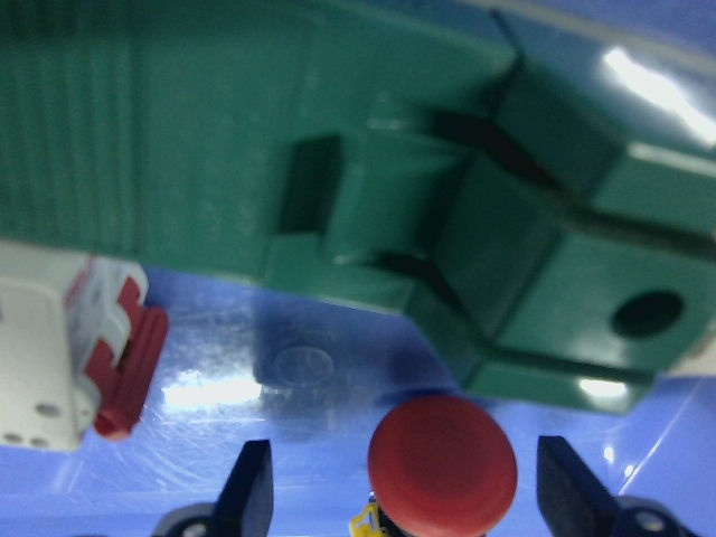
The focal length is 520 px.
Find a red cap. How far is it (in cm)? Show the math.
Pixel: (441, 458)
Edge pixels: (368, 465), (516, 465)
Size in pixels = 516 - 368 = 148 px
Actual size: about 3.8 cm
Depth = focal length * actual size / size in pixels = 520 * 3.8 / 148 = 13.4 cm
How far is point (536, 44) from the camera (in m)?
0.061
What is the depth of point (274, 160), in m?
0.064
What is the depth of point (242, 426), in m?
0.155
